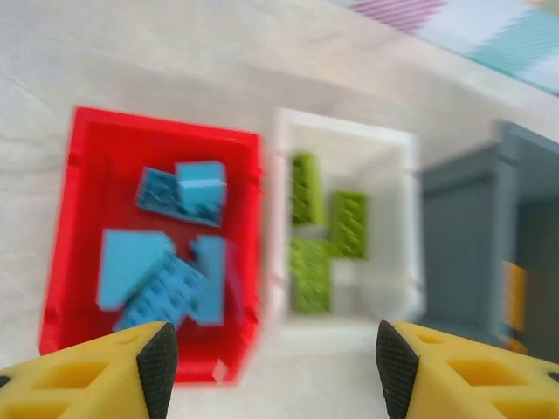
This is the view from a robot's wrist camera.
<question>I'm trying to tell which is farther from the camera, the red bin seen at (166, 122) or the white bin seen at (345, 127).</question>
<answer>Looks like the white bin.</answer>
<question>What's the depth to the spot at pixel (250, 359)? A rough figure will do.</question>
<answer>Around 290 millimeters.</answer>
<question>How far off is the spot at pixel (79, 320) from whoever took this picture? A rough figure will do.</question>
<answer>The depth is 218 millimeters.</answer>
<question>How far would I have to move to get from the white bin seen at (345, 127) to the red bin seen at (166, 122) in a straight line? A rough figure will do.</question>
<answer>Around 133 millimeters.</answer>
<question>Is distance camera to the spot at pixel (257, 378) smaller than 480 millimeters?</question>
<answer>yes</answer>
